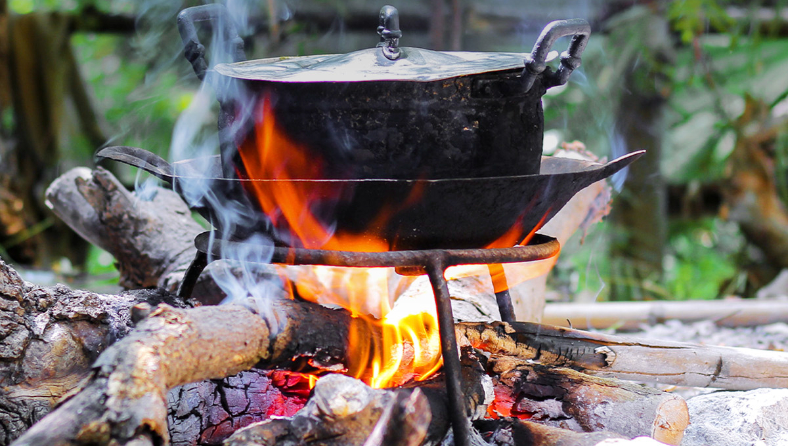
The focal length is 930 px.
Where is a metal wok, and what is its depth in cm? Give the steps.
Pixel: (413, 221)
Edge pixels: (98, 154), (641, 154)
Size in pixels = 641 − 98 = 543 px
Actual size ≈ 43.0 cm
Depth = focal length × actual size ÷ size in pixels = 930 × 43.0 ÷ 543 = 73.6 cm
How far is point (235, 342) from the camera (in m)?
0.700
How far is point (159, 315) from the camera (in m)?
0.671
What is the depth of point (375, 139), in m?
0.722
